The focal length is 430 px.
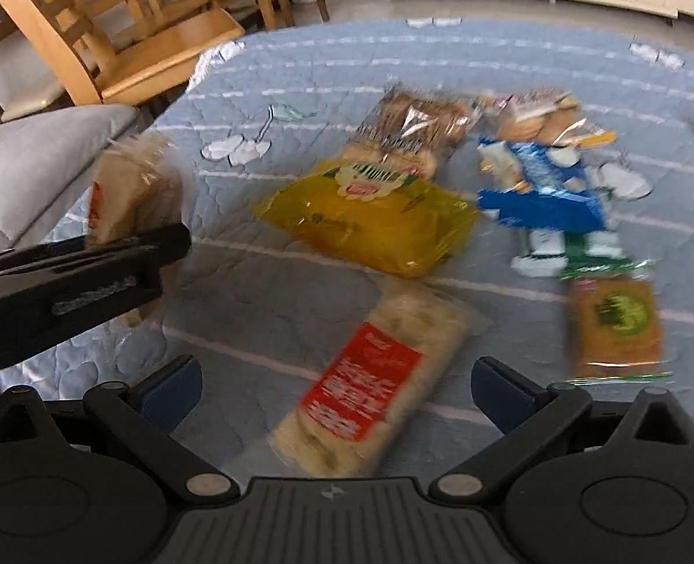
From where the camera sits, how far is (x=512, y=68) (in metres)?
0.317

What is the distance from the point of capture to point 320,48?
41.7 centimetres

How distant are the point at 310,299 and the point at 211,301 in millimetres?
52

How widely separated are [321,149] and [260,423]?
185 mm

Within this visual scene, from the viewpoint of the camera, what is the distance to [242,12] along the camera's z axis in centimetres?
186.3

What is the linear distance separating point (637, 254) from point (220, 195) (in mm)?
247

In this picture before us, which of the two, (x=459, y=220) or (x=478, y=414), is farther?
(x=459, y=220)

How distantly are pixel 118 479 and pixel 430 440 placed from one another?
0.377 feet

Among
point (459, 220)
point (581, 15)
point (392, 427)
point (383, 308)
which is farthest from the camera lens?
point (581, 15)

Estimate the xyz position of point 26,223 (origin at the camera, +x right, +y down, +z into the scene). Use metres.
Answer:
(-0.522, -0.090, 0.553)

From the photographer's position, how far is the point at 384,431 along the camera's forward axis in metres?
0.142

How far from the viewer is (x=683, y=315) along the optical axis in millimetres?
149

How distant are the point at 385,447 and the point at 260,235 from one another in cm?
13.9

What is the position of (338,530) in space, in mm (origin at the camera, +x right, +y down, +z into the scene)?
(-1, 34, 51)

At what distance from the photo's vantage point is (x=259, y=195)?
0.847 feet

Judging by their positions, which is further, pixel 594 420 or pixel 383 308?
pixel 383 308

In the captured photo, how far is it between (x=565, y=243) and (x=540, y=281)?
2.1cm

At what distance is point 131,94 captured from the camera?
81.0 cm

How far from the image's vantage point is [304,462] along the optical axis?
14.2 cm

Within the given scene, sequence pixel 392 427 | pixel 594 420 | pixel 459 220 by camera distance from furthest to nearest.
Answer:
pixel 459 220 > pixel 392 427 > pixel 594 420

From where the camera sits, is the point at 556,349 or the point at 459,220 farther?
the point at 459,220

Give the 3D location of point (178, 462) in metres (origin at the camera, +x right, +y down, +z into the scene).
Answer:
(-0.027, 0.029, 0.062)

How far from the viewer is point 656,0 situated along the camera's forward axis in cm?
145.3
